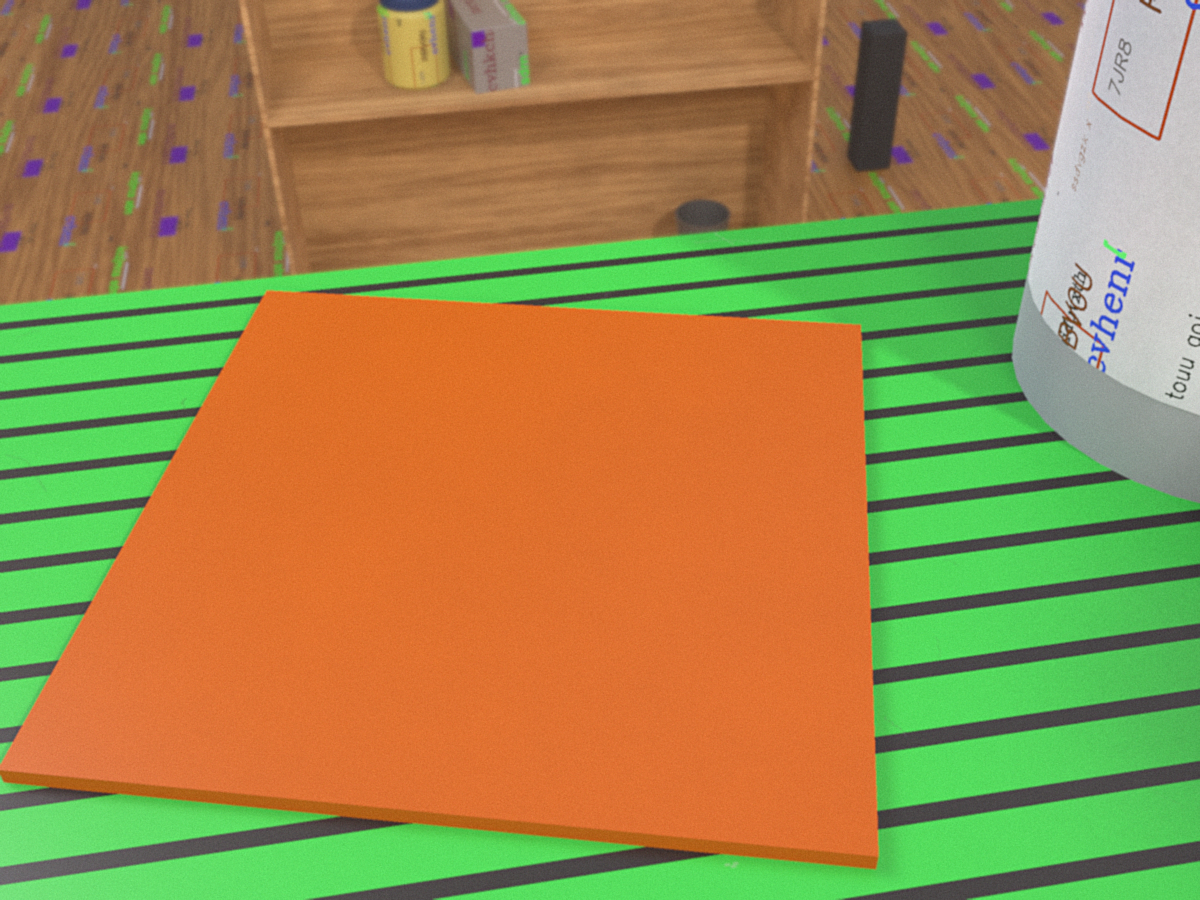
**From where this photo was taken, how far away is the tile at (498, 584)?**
18.4 centimeters.

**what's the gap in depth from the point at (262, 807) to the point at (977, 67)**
210.8 centimeters.

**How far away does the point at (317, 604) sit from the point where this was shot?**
18.1 centimeters.

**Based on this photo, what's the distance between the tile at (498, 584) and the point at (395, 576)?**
1.4 centimeters.

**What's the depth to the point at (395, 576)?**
18.5 centimeters.

